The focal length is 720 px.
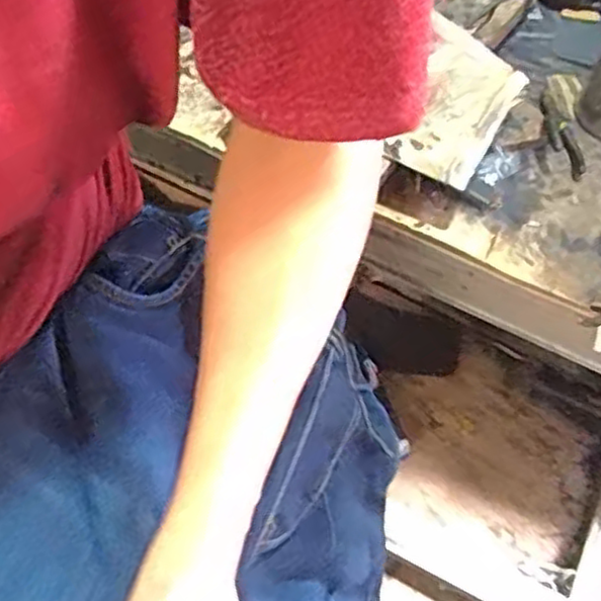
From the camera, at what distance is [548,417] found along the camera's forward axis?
1.407 m

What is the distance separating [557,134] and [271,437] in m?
0.433

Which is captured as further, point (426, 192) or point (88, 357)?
point (426, 192)

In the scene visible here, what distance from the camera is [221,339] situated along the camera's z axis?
14.00 inches

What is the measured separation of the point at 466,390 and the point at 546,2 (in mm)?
818

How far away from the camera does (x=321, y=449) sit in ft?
1.494

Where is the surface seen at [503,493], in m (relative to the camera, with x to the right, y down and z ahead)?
(0.370, 0.357, 1.328)

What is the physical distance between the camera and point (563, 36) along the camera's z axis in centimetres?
76.3

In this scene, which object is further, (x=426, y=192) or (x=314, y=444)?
(x=426, y=192)

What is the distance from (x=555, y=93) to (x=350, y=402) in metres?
0.406

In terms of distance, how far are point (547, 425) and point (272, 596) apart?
1.058 m

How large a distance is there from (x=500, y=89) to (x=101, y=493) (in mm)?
453

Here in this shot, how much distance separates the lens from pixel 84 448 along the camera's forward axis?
42.3 centimetres

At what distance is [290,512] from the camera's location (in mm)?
447

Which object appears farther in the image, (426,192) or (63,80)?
(426,192)

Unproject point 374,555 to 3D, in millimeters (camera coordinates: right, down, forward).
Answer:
(57, 201, 558)

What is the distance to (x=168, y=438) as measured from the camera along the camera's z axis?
1.377ft

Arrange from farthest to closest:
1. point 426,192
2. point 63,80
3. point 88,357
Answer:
point 426,192, point 88,357, point 63,80

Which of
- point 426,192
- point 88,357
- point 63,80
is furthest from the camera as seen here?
point 426,192

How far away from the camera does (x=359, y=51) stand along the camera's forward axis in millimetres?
281

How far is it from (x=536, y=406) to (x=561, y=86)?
33.56 inches

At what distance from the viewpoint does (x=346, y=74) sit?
11.47 inches

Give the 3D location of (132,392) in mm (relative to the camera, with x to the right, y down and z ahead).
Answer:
(-104, 57, 434)
